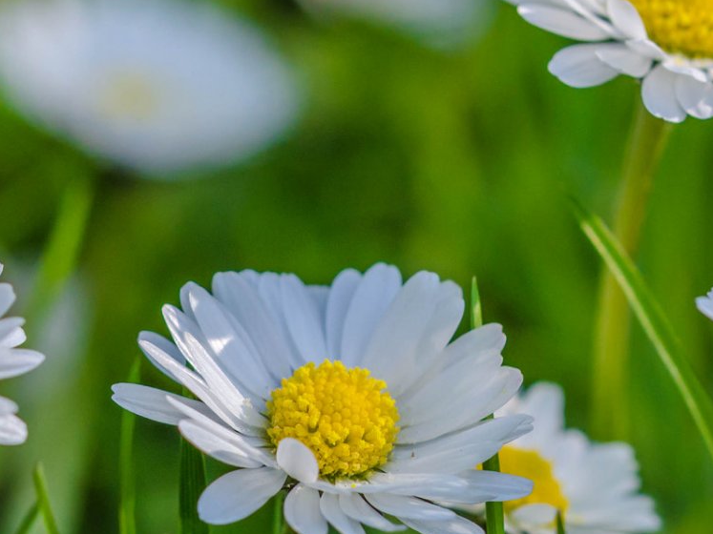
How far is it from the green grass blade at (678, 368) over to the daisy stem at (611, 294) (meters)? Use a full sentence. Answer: The real-world distance between the green grass blade at (678, 368) and the daisy stem at (611, 294) is approximately 0.011 m.
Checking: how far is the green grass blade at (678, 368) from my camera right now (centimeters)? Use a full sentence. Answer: In camera coordinates, the green grass blade at (678, 368) has a depth of 12.0 cm.
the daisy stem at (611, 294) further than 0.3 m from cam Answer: Nope.
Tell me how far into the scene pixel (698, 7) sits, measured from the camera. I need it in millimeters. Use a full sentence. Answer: From the lens, pixel (698, 7) is about 124 mm away.
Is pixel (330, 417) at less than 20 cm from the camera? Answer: Yep.
